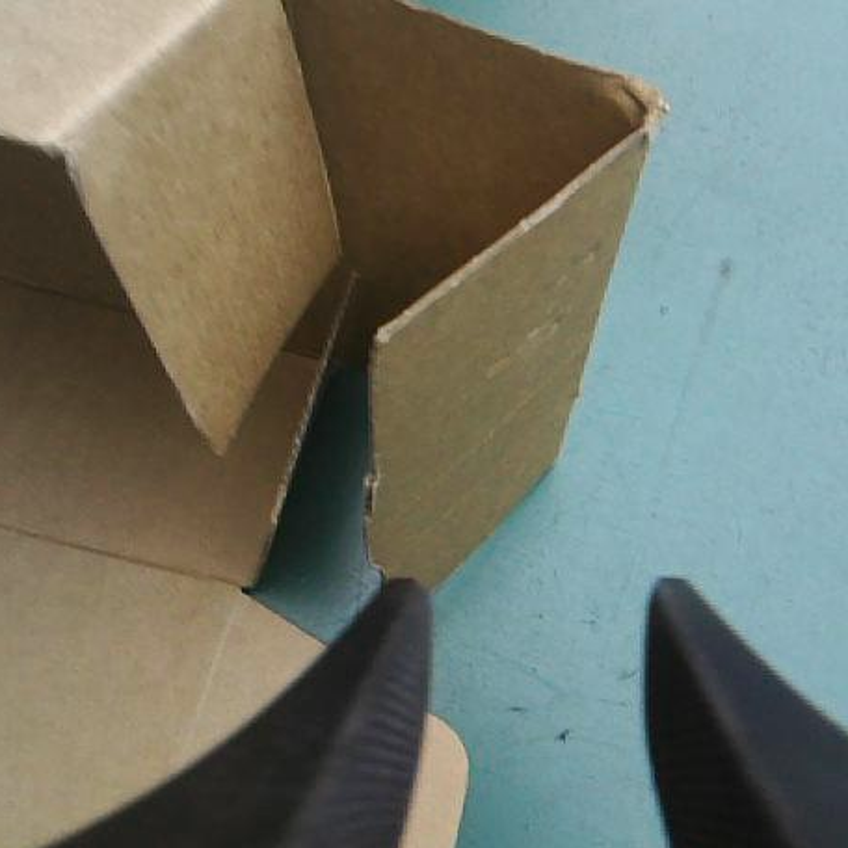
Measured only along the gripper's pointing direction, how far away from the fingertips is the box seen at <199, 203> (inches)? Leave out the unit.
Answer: 5.1
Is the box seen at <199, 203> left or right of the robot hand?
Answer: left
